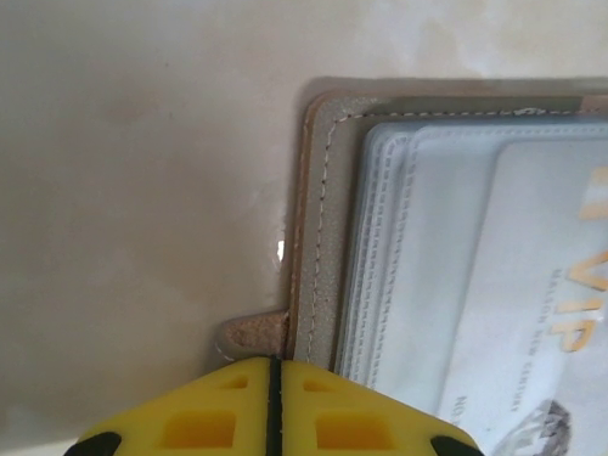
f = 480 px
Pick the nearer of the spot at pixel column 439, row 450 and the spot at pixel column 508, row 355. spot at pixel column 439, row 450
I'd like the distance from the camera to the spot at pixel column 426, row 0. Use centimetres. Leave out the unit. 7.7
quick q: the spot at pixel column 294, row 415 under 4 centimeters from the cam? (yes/no) no
